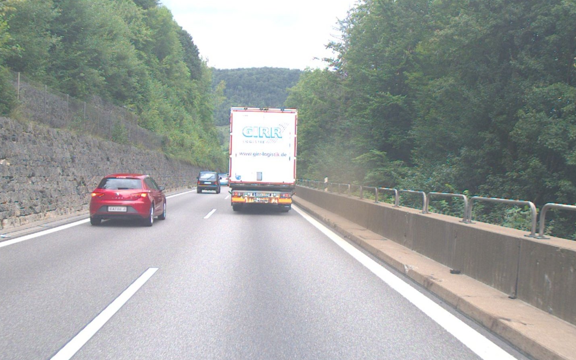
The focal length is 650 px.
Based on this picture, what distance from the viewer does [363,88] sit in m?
53.3

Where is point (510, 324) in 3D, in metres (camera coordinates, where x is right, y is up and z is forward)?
(2.16, -1.33, 6.35)

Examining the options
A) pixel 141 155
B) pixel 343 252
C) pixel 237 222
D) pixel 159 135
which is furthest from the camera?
pixel 159 135

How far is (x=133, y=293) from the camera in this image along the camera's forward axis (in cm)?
820

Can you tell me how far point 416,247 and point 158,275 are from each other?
5.42 metres

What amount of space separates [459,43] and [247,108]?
8246 millimetres

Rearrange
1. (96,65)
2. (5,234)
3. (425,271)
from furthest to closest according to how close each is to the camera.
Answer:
(96,65) → (5,234) → (425,271)

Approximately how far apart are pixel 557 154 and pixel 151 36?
204 ft

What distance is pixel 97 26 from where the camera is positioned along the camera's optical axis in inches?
1176

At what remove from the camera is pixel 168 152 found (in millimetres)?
51809

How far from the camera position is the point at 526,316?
6.65 metres

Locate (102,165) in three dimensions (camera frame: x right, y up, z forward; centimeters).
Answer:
(-805, 57, 2785)

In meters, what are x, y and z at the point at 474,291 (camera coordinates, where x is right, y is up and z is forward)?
(2.28, -1.31, 8.01)

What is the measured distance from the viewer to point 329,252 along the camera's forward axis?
42.9ft

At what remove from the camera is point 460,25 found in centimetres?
2455

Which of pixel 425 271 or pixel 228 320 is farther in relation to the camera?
pixel 425 271

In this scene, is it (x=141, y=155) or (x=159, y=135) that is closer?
(x=141, y=155)

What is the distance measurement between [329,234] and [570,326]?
11.0 metres

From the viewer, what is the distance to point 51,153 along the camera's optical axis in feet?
68.8

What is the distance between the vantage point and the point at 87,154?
25.8m

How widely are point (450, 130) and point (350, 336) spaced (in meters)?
25.3

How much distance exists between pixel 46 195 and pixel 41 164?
0.97 m

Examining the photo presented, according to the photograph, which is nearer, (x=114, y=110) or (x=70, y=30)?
(x=70, y=30)
